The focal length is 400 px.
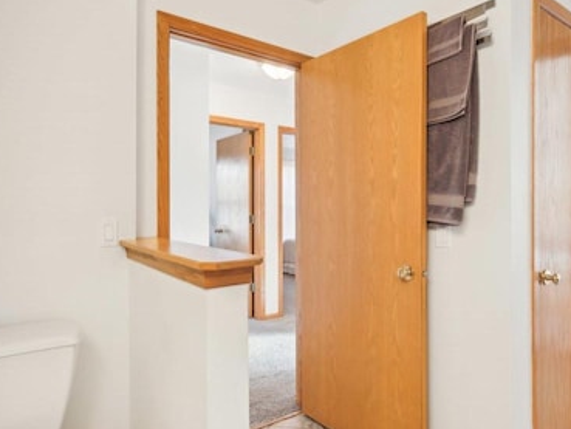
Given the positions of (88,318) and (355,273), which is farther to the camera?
(355,273)

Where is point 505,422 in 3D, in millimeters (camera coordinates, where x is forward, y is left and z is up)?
(1509, -852, -801)

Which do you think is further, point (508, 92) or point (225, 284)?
point (508, 92)

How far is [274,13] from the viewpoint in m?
2.26

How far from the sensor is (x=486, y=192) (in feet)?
5.19

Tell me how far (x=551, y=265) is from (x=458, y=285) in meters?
0.42

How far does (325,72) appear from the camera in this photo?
86.2 inches

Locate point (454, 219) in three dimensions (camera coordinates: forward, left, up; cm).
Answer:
(164, -71, -2)

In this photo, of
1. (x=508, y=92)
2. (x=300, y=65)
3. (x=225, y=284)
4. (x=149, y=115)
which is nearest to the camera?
(x=225, y=284)

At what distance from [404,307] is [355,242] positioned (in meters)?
0.41

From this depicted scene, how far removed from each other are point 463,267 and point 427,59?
3.01 feet

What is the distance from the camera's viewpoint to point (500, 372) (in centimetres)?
152

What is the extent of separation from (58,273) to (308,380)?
148 cm

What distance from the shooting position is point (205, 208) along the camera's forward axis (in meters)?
3.66

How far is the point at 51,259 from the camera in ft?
5.20

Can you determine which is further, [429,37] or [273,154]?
[273,154]

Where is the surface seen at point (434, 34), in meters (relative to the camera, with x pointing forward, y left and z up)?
(1.73, -0.65, 0.78)

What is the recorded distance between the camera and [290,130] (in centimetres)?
456

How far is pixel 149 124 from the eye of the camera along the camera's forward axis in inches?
72.5

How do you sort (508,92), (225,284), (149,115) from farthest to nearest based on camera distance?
(149,115) > (508,92) > (225,284)

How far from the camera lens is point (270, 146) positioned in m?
4.38

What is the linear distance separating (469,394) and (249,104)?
3.43 metres

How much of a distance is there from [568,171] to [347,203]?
103 centimetres
